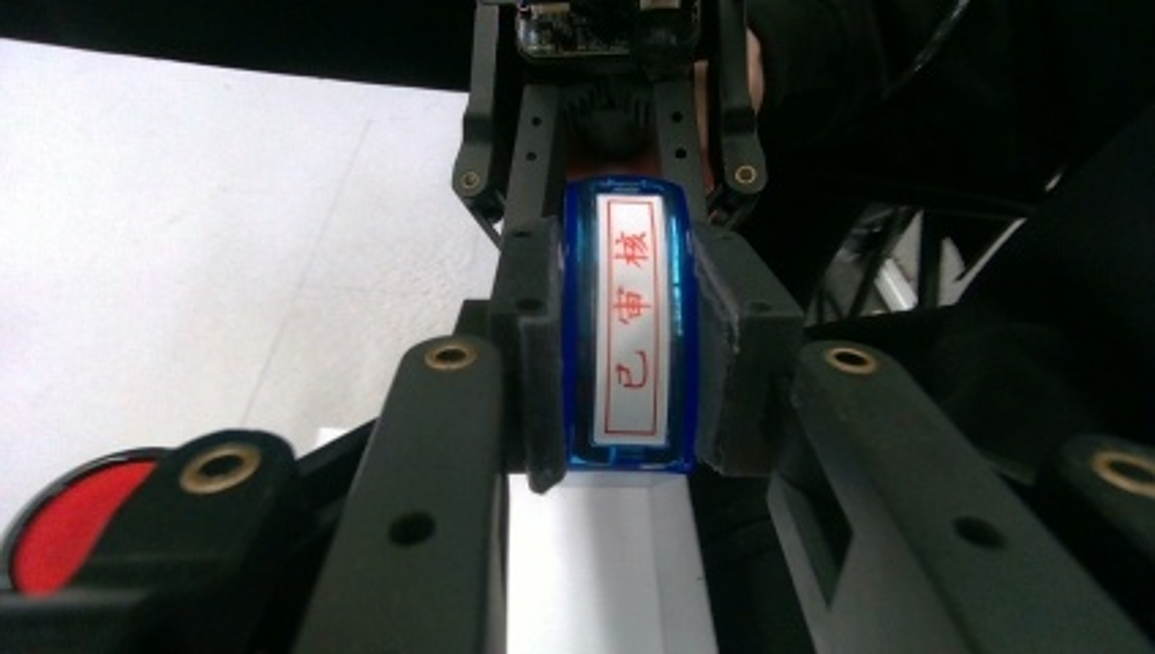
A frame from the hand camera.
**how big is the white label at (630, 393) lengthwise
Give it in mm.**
Approx. 47 millimetres.

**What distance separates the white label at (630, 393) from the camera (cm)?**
Approx. 10.3 centimetres.

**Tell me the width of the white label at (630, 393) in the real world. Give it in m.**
Approx. 0.012 metres.

